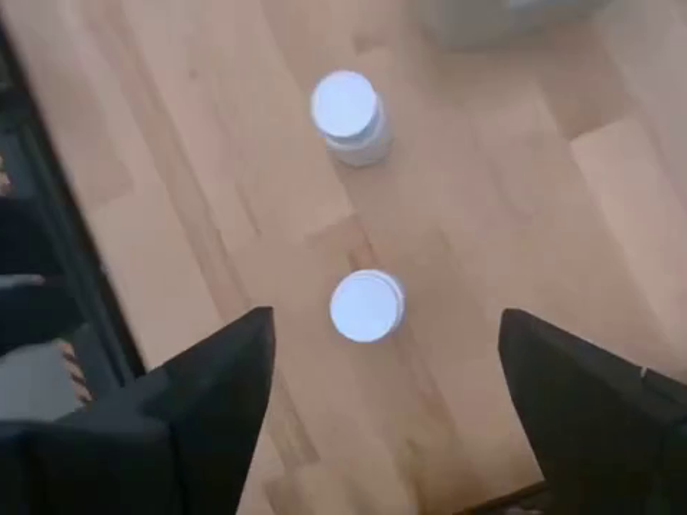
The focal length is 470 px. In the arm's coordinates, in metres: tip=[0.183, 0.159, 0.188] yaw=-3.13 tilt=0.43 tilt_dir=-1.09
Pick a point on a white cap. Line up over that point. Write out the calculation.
White cap: pixel (367, 301)
Spot straight below the gripper: (427, 292)
Error right in the image ≈ -0.026 m
Error up in the image ≈ -0.002 m
Image right, in the arm's axes = (cos(yaw), sin(yaw)) = (cos(-3.13), sin(-3.13)) = (-1.000, -0.012)
Image up, in the arm's axes = (-sin(yaw), cos(yaw)) = (0.012, -1.000)
Move = error right × image right + error up × image up = -0.026 × (-1.000, -0.012) + (-0.002) × (0.012, -1.000) = (0.026, 0.002) m
Goal = tip + move = (0.183, 0.159) + (0.026, 0.002) = (0.209, 0.161) m
Length of the move = √(0.026² + 0.002²) = 0.026 m
Lined up before moving (within 0.02 m)? 0.026 ≥ 0.02, so no
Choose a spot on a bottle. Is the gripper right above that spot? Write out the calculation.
Bottle: pixel (347, 106)
Spot straight below the gripper: (427, 292)
Error right in the image ≈ -0.037 m
Error up in the image ≈ 0.098 m
Image right, in the arm's axes = (cos(yaw), sin(yaw)) = (cos(-3.13), sin(-3.13)) = (-1.000, -0.012)
Image up, in the arm's axes = (-sin(yaw), cos(yaw)) = (0.012, -1.000)
Move = error right × image right + error up × image up = -0.037 × (-1.000, -0.012) + 0.098 × (0.012, -1.000) = (0.038, -0.098) m
Goal = tip + move = (0.183, 0.159) + (0.038, -0.098) = (0.221, 0.061) m
Length of the move = √(0.038² + (-0.098)²) = 0.105 m
Lined up (within 0.02 m)? 0.105 ≥ 0.02, so no
